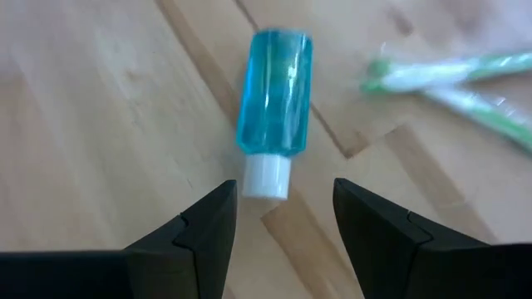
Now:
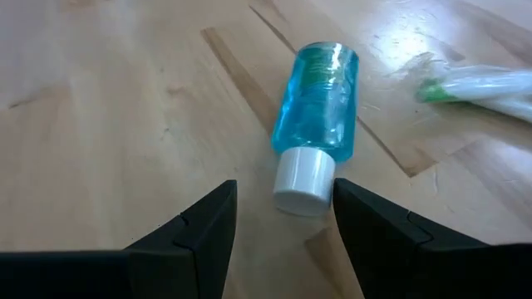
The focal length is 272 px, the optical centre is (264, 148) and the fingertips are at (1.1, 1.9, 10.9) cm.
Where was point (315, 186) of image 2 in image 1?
[278, 189]
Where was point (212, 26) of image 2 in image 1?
out of view
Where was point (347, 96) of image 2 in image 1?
[302, 96]
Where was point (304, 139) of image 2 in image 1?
[267, 145]
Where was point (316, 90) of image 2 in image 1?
[276, 95]
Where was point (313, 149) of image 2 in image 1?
[274, 156]
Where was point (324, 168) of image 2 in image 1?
[283, 171]
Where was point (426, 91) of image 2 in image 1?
[372, 83]
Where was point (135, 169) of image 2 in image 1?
[113, 162]
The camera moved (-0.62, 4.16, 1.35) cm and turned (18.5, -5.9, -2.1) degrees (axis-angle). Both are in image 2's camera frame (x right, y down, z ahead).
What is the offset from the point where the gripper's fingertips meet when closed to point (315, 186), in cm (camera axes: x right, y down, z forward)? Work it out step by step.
Same point in image 1: (278, 189)
Lens distortion: small
Without the rotation = (278, 189) rotated by (-18.5, 5.9, 2.1) degrees = (306, 289)
Parallax in y = 289 − 186 = 103 px
Pixels from centre = 289 − 148 = 141 px
Depth = (focal length × move down − pixels from centre × move ahead) / parallax = (272 × 4.16 − 141 × 1.35) / 103 = (1131.52 − 190.35) / 103 = 941.17 / 103 = 9.1 cm
Right of the camera = (x − centre x) × depth / focal length = (315 − 264) × 9.1 / 272 = 1.7 cm
Down from the camera = (y − centre y) × depth / focal length = (186 − 148) × 9.1 / 272 = 1.3 cm
Offset = (right, down, depth) − fingertips = (1.7, 1.3, 9.1) − (1.1, 1.9, 10.9) = (0.6, -0.6, -1.8) cm
Would closing now pinch that exact spot? maybe
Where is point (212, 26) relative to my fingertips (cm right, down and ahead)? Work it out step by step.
Same point in image 1: out of view, so can't triangulate
Depth ≈ 19.2 cm
Right of the camera = (x − centre x) × depth / focal length = (212 − 264) × 19.2 / 272 = -3.7 cm
Down from the camera = (y − centre y) × depth / focal length = (26 − 148) × 19.2 / 272 = -8.6 cm
Offset = (right, down, depth) − fingertips = (-3.7, -8.6, 19.2) − (1.1, 1.9, 10.9) = (-4.8, -10.5, 8.3) cm
Would closing now pinch that exact spot? no
